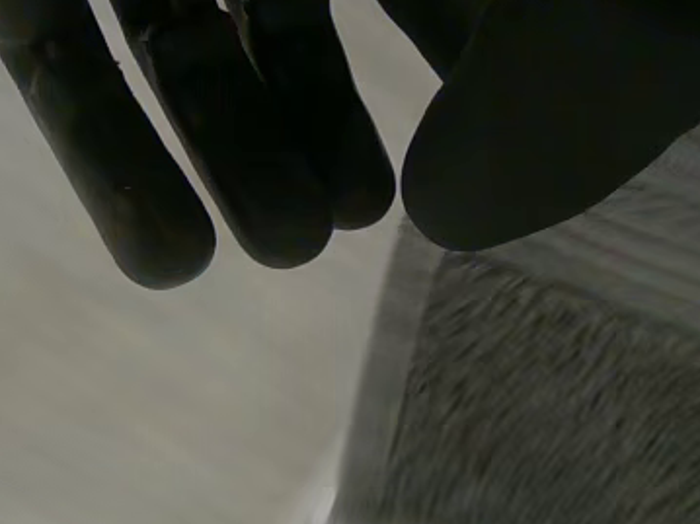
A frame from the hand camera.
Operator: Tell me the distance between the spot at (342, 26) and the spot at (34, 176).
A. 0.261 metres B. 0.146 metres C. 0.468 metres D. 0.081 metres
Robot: A
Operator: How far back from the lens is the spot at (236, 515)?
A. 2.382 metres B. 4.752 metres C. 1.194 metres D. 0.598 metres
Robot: D
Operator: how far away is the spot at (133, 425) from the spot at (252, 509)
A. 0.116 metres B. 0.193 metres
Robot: A
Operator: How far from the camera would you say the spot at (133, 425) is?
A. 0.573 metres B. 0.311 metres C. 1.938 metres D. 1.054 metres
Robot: A
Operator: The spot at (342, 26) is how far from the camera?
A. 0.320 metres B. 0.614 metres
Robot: B
